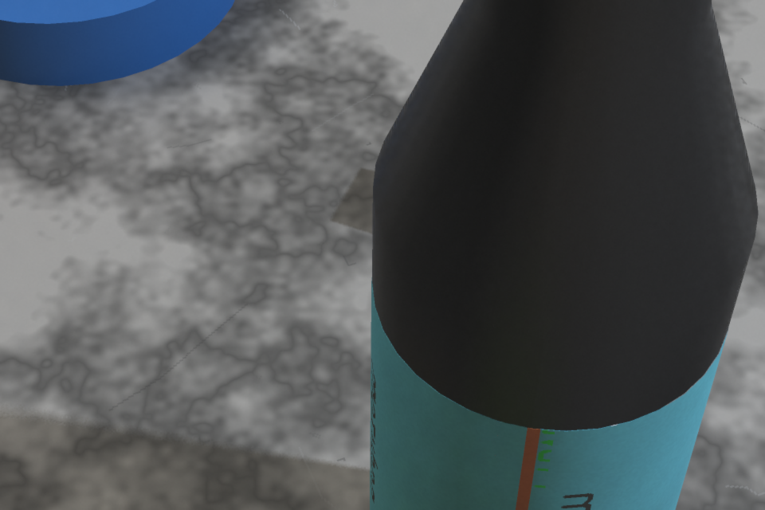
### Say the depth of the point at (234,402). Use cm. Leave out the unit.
38.2

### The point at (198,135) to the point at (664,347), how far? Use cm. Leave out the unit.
23.8

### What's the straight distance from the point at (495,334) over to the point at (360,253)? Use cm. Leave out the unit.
19.0

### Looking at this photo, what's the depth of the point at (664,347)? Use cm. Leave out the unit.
22.9

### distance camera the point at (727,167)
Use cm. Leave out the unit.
22.1

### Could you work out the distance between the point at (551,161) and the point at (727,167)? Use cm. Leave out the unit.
2.9

